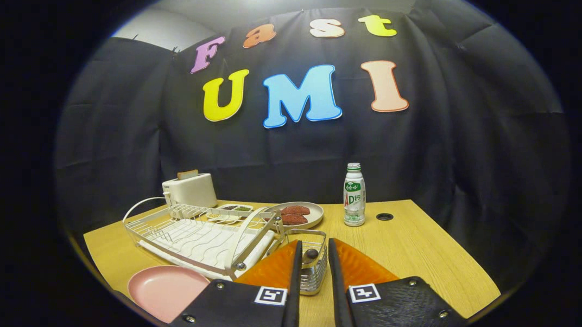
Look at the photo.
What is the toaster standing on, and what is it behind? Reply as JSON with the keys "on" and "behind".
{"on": "wooden table", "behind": "dish rack"}
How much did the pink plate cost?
The photo doesn't show what the pink plate cost, so I can't tell.
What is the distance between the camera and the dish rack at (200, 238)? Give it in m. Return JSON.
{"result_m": 0.406}
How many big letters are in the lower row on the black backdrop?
There are three big letters in the lower row.
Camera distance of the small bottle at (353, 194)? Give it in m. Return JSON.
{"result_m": 0.429}
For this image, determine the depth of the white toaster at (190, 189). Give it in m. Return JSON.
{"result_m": 0.605}
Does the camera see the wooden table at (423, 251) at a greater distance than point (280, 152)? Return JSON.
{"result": false}
